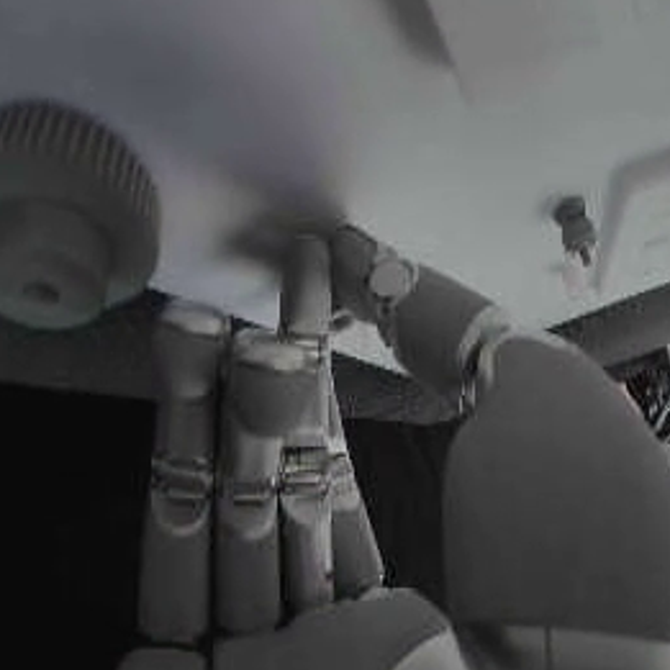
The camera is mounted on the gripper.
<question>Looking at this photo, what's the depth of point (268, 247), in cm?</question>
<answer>11.9 cm</answer>
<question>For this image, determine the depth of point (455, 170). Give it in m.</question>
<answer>0.098 m</answer>
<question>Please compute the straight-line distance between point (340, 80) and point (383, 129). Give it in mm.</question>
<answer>17 mm</answer>
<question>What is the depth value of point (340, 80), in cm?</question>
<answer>7.1 cm</answer>
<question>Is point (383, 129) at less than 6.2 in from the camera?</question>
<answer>yes</answer>
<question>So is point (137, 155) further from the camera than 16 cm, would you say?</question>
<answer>no</answer>
